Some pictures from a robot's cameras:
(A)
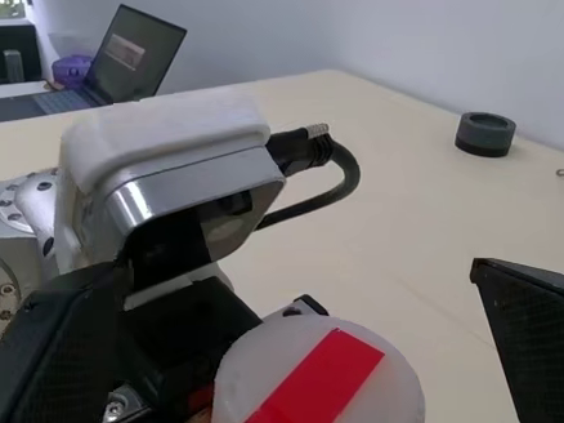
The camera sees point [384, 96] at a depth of 79.4 centimeters.
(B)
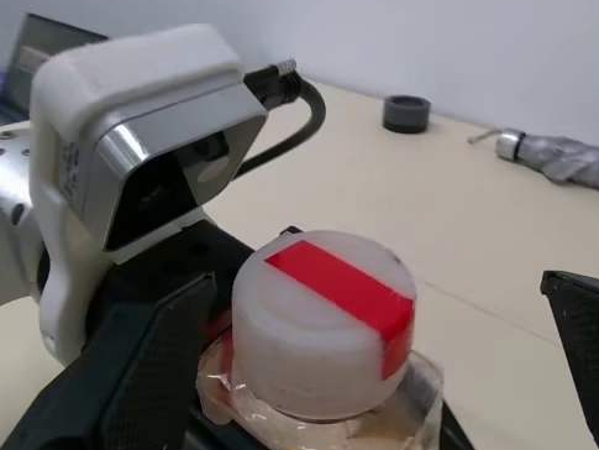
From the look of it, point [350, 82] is 80.4 centimeters from the camera.
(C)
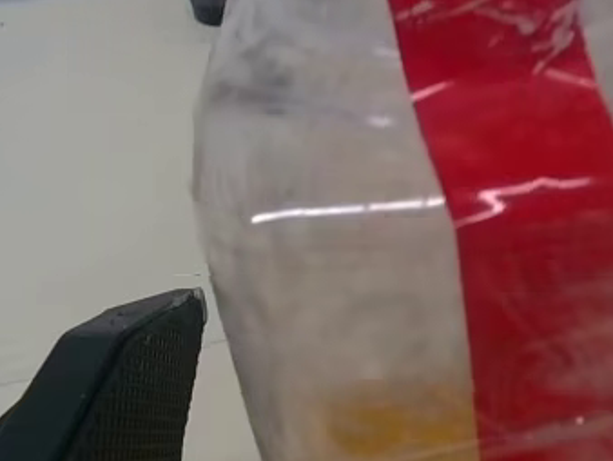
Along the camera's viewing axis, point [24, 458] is 6.2 centimeters out.
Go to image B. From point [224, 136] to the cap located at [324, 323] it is 5.3 centimeters.
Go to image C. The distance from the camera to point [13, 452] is 6.3 centimeters.
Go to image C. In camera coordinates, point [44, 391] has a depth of 7.0 centimeters.
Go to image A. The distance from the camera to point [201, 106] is 11.9 centimeters.
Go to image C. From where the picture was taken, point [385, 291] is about 8.0 centimeters away.
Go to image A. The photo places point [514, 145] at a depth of 66.0 centimeters.
